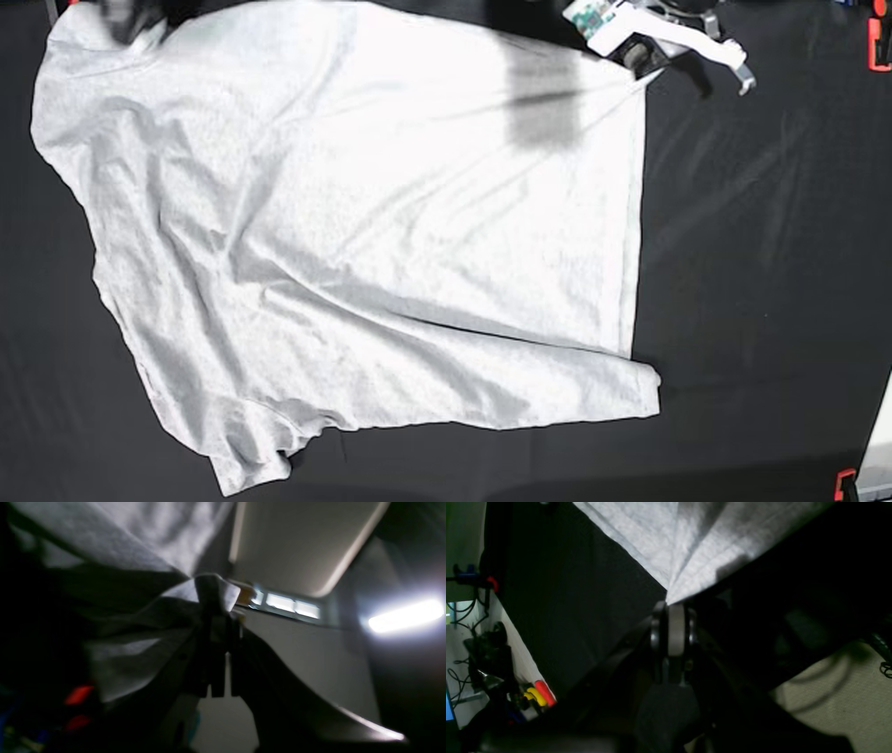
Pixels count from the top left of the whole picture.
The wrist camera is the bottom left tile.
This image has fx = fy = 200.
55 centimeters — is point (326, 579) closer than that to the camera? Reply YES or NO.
NO

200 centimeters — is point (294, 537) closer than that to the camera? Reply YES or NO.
YES

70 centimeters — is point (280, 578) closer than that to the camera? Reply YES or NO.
NO

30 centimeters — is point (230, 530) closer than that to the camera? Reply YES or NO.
NO

